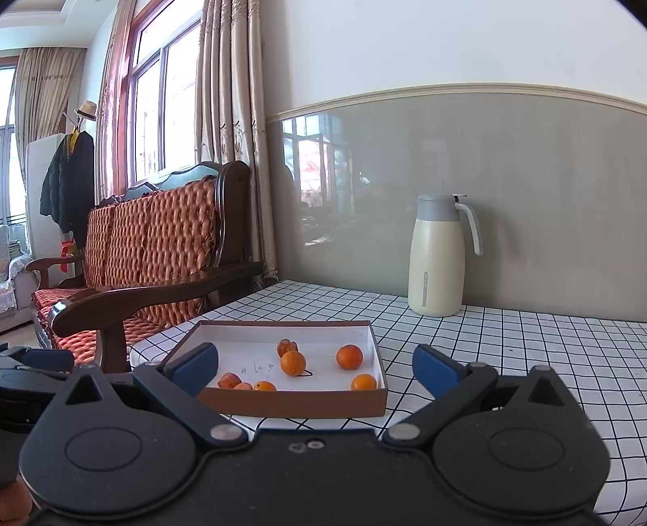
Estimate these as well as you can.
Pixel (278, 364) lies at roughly 49.6 cm from the camera.
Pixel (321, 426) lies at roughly 34.9 cm from the camera.
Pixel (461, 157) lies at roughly 66.1 cm from the camera.
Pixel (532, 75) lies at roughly 49.1 cm from the camera.
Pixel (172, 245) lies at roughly 101.6 cm from the camera.
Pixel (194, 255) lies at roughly 93.7 cm from the camera.
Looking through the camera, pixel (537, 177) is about 56.3 cm away.
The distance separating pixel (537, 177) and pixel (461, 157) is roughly 20.6 cm.
